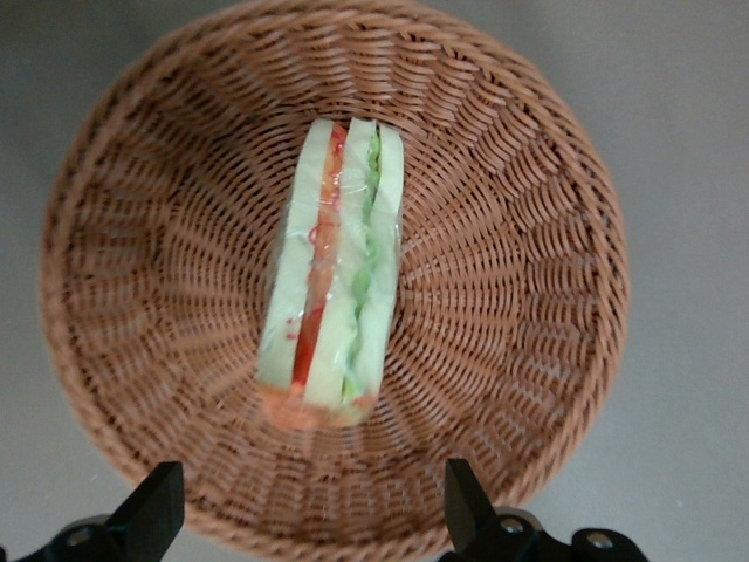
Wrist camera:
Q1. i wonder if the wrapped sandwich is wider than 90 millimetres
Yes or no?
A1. no

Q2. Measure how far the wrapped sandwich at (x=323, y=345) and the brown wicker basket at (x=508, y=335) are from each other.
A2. about 134 millimetres

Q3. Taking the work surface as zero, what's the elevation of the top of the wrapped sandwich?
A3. about 101 millimetres

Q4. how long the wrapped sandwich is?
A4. about 146 millimetres

